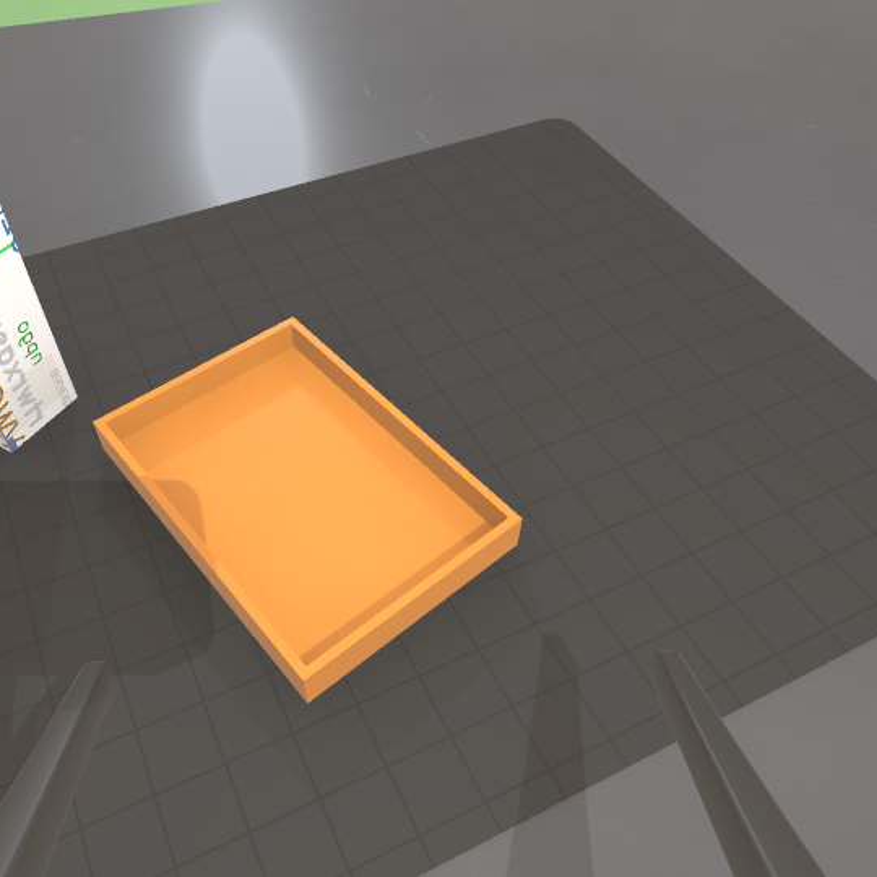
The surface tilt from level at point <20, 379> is 90°.
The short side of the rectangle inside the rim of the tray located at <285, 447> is 5.4cm.
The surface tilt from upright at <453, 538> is 90°.
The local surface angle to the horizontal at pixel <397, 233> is 0°.
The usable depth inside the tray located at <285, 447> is 0.8cm.
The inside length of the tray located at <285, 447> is 8.1cm.
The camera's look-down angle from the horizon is 49°.
